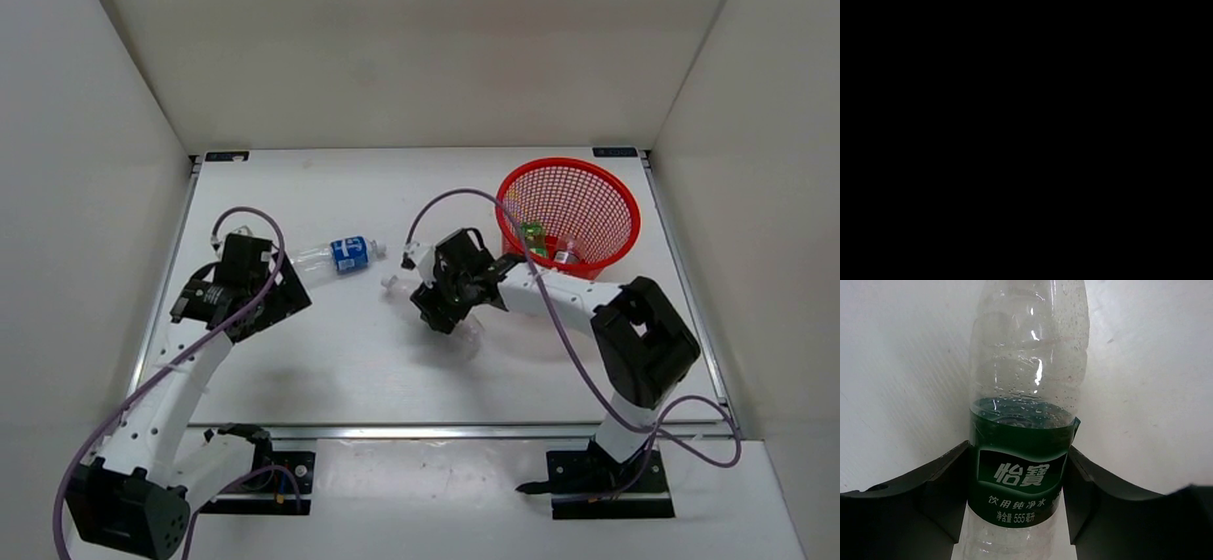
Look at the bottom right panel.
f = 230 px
Q: Please report the left/right offset of the dark green label @ (1025, 456) from the gripper.
A: 0.006 metres to the right
